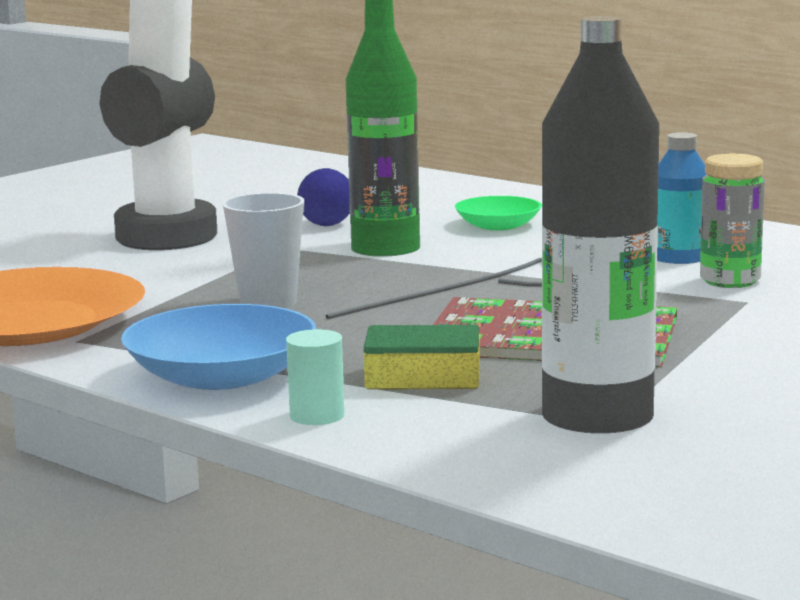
Depth to the surface at (300, 421), please. Use meters. Use a full sentence.

Seen from the camera, the surface at (300, 421) lies at a depth of 1.34 m.

Please report the distance between the lens and the ball at (325, 196). Use meters. Use a full sentence.

The ball at (325, 196) is at a depth of 1.91 m.

How far from the camera would you say the bottle at (680, 201) is in meters? Use a full sentence.

Judging by eye, the bottle at (680, 201) is 1.74 m from the camera.

